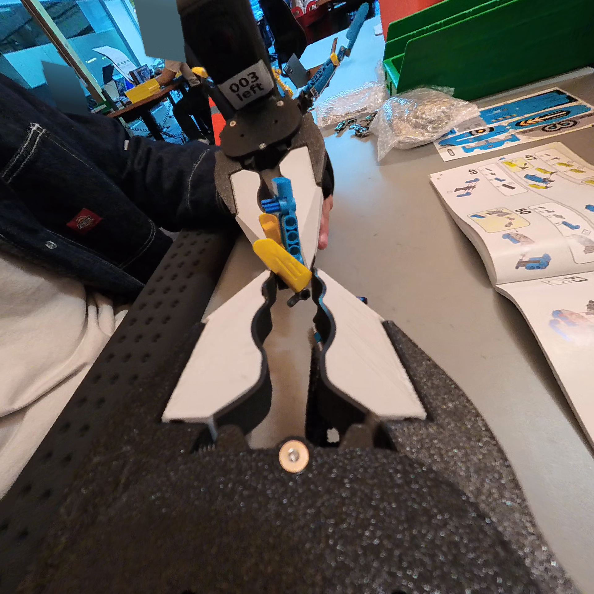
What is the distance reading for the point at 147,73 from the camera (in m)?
2.816

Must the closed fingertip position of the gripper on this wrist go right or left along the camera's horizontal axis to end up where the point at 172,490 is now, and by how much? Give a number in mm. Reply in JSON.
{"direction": "left", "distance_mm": 22}

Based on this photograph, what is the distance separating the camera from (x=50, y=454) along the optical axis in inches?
7.86

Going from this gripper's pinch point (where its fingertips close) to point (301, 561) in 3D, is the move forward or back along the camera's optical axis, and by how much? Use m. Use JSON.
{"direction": "back", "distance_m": 0.113}

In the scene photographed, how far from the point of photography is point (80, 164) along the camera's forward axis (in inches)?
12.42

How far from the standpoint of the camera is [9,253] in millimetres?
289

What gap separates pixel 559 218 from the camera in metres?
0.193

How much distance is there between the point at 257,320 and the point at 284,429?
0.119 m

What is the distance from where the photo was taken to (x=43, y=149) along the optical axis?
28.7 centimetres

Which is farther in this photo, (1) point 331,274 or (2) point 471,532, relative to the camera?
(1) point 331,274

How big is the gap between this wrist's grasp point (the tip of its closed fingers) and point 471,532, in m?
0.127

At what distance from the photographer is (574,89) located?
0.333 metres

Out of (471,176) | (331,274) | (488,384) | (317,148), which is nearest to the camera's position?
(488,384)

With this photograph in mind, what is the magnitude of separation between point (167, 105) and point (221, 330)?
5146 millimetres

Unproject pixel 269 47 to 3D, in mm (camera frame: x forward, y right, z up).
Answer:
(3178, -353, 3186)

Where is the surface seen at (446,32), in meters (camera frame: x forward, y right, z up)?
(0.336, 0.201, 0.356)

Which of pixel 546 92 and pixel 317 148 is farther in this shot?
pixel 546 92

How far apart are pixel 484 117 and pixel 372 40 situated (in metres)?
0.896

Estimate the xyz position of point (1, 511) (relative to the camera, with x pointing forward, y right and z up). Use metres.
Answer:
(0.181, -0.215, -0.156)

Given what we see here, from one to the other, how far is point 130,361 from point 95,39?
7.001m

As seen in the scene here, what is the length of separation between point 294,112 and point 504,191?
8.60 inches

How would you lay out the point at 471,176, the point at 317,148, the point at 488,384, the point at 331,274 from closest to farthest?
the point at 488,384
the point at 317,148
the point at 331,274
the point at 471,176

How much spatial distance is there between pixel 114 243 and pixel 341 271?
34.2cm

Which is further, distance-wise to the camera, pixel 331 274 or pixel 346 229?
pixel 346 229

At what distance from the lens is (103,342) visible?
1.091ft

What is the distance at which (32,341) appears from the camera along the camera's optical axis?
300 mm

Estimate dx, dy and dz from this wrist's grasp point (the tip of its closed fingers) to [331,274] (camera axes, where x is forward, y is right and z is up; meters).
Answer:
(0.107, 0.036, 0.008)
